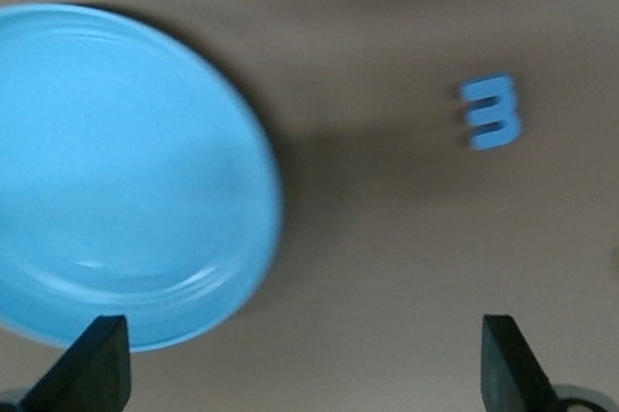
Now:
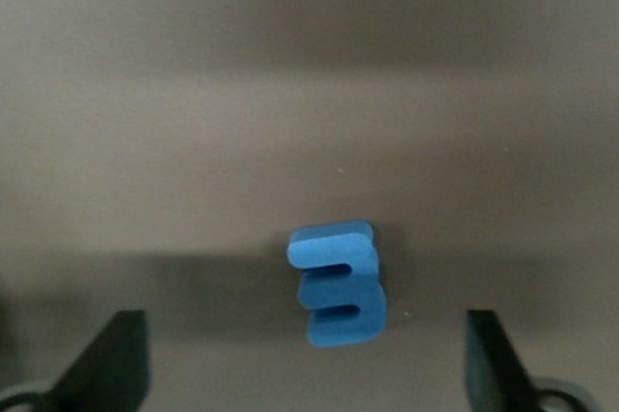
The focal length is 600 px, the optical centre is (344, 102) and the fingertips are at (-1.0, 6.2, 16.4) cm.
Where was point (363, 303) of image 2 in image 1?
[506, 120]
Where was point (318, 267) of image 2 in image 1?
[478, 100]
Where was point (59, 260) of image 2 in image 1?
[325, 125]
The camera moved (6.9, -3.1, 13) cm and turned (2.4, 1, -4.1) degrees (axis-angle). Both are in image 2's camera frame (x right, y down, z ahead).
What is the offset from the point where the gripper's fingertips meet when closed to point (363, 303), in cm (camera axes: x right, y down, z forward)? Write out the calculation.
In image 1: (506, 120)
Lens distortion: small
With the camera's turn undone = (506, 120) rotated by (-2.4, -1, 4.1) degrees = (493, 156)
Disparity in y = 156 - 303 = -147 px
Pixels from centre = 156 - 102 = 54 px
Depth = (focal length * move down - pixels from centre * move ahead) / disparity = (600 * (-3.1) - 54 * 13) / (-147) = (-1860 - 702) / (-147) = -2562 / (-147) = 17.4 cm
Right of the camera = (x - centre x) * depth / focal length = (363 - 344) * 17.4 / 600 = 0.6 cm
Down from the camera = (y - centre y) * depth / focal length = (303 - 102) * 17.4 / 600 = 5.8 cm
From the fingertips = (right, down, depth) - fingertips = (0.6, 5.8, 17.4) - (-1.0, 6.2, 16.4) = (1.6, -0.4, 1.0) cm
Between the fingers? maybe
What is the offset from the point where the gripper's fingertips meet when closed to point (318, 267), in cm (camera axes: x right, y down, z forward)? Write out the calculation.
In image 1: (478, 100)
Lens distortion: small
With the camera's turn undone = (478, 100) rotated by (-2.4, -1, 4.1) degrees = (466, 134)
Disparity in x = 466 - 318 = 148 px
Pixels from centre = 466 - 344 = 122 px
Depth = (focal length * move right - pixels from centre * move ahead) / disparity = (600 * 6.9 - 122 * 13) / 148 = (4140 - 1586) / 148 = 2554 / 148 = 17.3 cm
Right of the camera = (x - centre x) * depth / focal length = (318 - 344) * 17.3 / 600 = -0.7 cm
Down from the camera = (y - centre y) * depth / focal length = (267 - 102) * 17.3 / 600 = 4.8 cm
From the fingertips = (right, down, depth) - fingertips = (-0.7, 4.8, 17.3) - (-1.0, 6.2, 16.4) = (0.3, -1.4, 0.9) cm
Between the fingers? maybe
